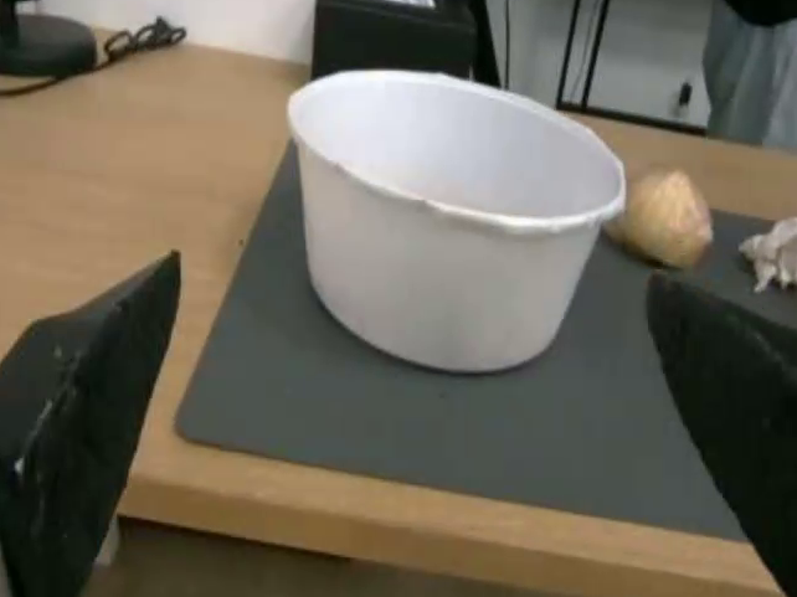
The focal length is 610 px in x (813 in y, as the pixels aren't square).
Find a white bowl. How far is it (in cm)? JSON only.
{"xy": [404, 194], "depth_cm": 32.4}
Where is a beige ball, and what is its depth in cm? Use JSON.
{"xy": [664, 225], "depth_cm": 51.0}
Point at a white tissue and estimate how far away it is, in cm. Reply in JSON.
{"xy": [788, 253], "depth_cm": 52.3}
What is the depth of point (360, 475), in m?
0.318
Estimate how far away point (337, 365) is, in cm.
37.6
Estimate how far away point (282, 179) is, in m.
0.566
